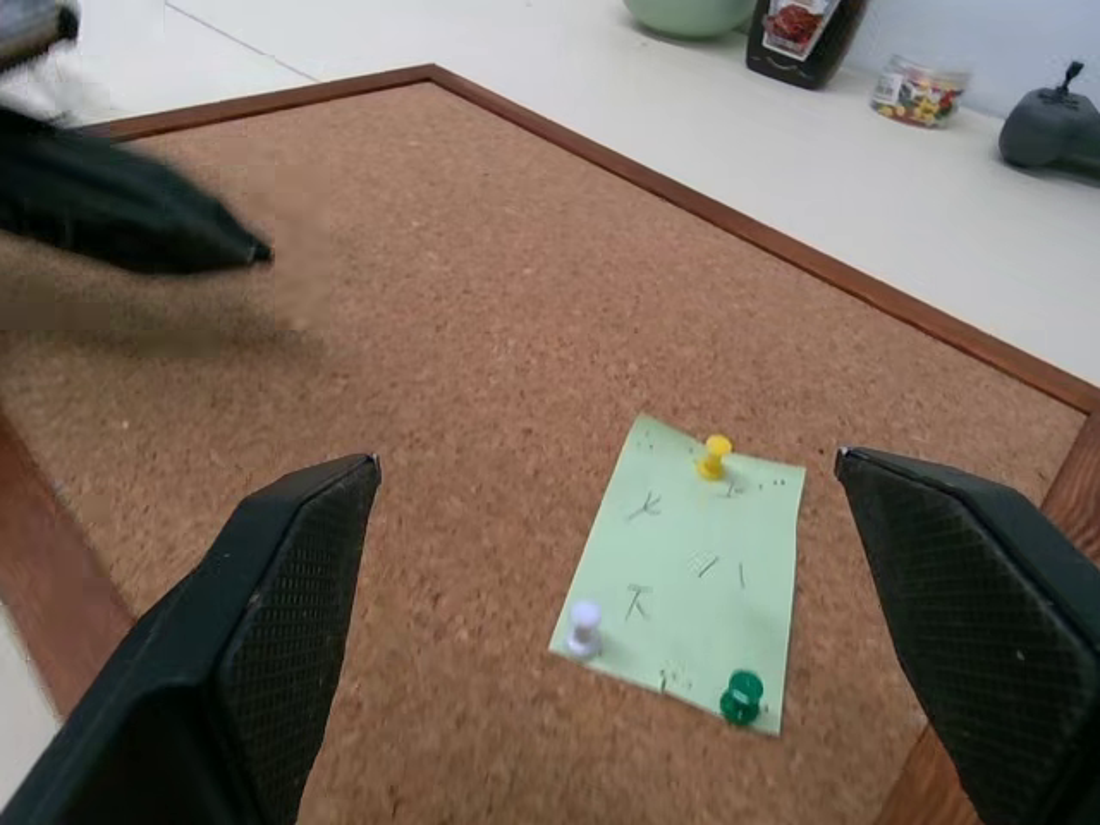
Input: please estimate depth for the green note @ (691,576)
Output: About 6.4in.
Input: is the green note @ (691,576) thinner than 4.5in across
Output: Yes
